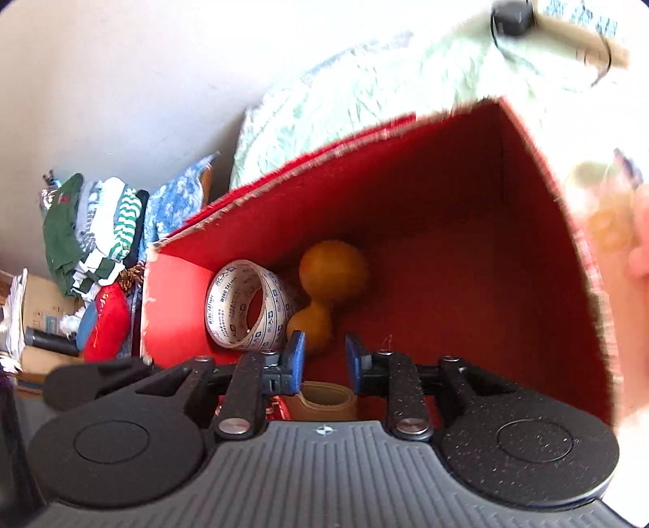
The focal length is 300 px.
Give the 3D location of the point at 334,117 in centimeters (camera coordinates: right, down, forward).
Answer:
(1.1, -20.1, 37.8)

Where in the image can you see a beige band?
(326, 399)

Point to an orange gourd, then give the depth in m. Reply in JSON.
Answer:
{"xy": [328, 284], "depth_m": 0.239}

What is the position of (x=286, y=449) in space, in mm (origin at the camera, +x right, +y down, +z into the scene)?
(-8, 36, 50)

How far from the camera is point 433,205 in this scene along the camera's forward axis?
227 millimetres

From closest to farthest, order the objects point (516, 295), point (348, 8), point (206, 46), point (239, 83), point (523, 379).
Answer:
point (523, 379) < point (516, 295) < point (348, 8) < point (206, 46) < point (239, 83)

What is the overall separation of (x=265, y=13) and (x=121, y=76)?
30.2 centimetres

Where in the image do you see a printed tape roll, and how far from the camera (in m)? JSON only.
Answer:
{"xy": [245, 305], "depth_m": 0.329}

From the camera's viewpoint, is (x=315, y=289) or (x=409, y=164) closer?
(x=409, y=164)

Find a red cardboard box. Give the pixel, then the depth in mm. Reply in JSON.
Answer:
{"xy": [405, 190], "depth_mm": 210}

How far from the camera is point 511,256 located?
0.689 ft

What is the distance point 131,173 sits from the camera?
644mm

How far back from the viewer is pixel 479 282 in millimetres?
220

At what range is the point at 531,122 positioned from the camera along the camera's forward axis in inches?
9.26

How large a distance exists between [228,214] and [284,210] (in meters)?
0.04

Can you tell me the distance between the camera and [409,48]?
0.35m

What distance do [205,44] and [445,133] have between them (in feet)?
1.48

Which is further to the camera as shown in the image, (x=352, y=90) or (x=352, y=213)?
(x=352, y=90)

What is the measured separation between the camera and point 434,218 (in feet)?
0.80

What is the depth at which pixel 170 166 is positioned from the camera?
0.65 metres

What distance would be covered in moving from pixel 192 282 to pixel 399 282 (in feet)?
0.65
